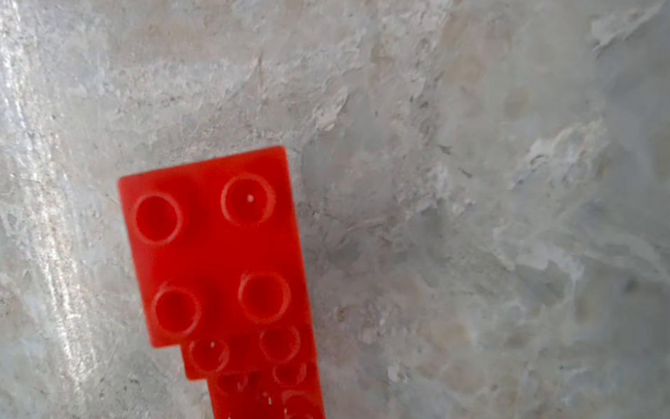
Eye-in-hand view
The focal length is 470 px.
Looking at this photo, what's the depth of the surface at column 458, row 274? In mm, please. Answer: 173 millimetres
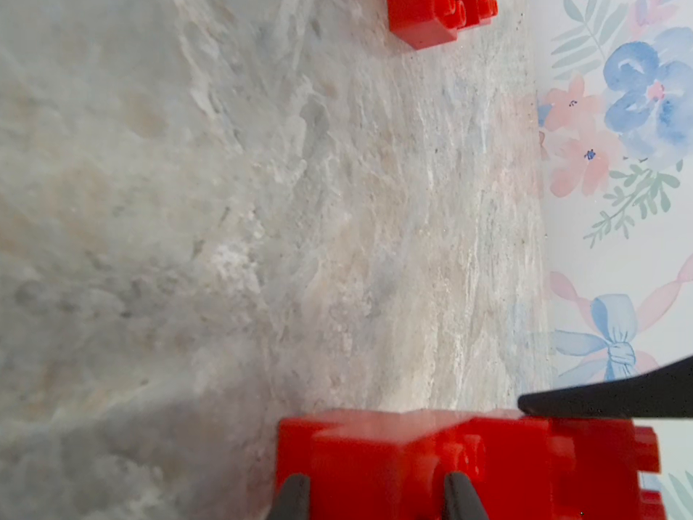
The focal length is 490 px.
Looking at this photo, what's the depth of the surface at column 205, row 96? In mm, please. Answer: 103 millimetres
